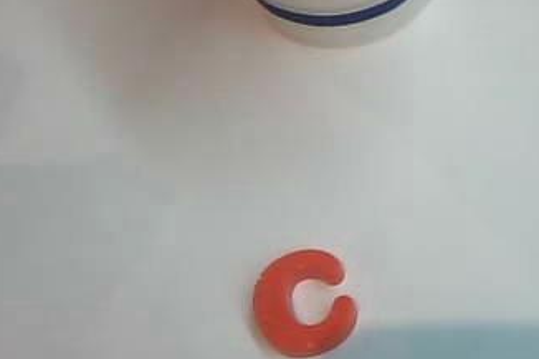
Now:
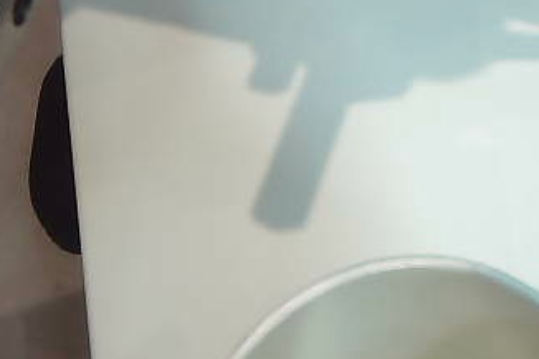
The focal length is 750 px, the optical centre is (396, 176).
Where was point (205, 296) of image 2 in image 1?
out of view
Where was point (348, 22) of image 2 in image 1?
out of view
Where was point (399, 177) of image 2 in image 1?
out of view
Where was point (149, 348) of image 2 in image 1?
out of view
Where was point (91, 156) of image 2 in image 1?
out of view
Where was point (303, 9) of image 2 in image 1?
out of view
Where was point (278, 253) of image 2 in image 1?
out of view
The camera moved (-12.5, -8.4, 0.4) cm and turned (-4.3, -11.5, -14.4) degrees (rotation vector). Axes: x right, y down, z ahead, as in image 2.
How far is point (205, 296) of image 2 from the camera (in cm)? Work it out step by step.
In image 1: out of view, so can't triangulate
Estimated depth ≈ 23.7 cm
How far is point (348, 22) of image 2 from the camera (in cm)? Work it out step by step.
In image 1: out of view, so can't triangulate
Estimated depth ≈ 27.5 cm
